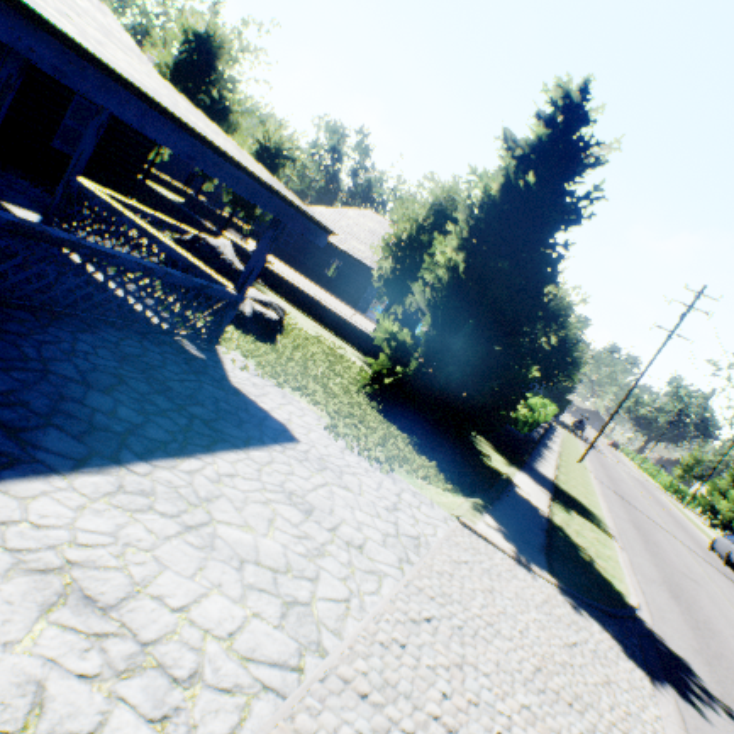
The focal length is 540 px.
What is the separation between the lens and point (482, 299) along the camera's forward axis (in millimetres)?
14104

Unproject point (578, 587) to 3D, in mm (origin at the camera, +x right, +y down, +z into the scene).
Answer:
(3592, 3728, 9022)

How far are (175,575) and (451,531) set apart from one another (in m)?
5.14

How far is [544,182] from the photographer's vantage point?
13.7 m

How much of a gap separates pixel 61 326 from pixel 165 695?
211 inches

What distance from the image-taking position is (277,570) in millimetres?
4778

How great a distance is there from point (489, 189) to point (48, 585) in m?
14.4

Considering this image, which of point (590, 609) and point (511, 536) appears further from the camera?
point (511, 536)

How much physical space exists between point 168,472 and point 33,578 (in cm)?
199

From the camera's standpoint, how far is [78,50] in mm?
4997

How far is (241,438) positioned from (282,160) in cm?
2028

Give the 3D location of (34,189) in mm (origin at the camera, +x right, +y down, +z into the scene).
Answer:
(-8372, -4491, 14009)

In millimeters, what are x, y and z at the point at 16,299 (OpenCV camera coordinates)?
(-4424, -855, 6991)

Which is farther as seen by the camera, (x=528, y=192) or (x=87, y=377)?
(x=528, y=192)

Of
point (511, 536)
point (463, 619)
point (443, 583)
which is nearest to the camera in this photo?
point (463, 619)

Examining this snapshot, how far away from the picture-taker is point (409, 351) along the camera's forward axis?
14.6m

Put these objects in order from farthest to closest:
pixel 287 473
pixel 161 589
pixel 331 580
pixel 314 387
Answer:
pixel 314 387
pixel 287 473
pixel 331 580
pixel 161 589

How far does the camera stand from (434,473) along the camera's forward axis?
419 inches

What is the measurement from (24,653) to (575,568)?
30.8 feet

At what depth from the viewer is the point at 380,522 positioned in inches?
277

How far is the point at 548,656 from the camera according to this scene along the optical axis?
6050mm

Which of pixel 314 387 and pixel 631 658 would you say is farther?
pixel 314 387

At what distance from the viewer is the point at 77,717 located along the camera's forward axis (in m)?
2.69
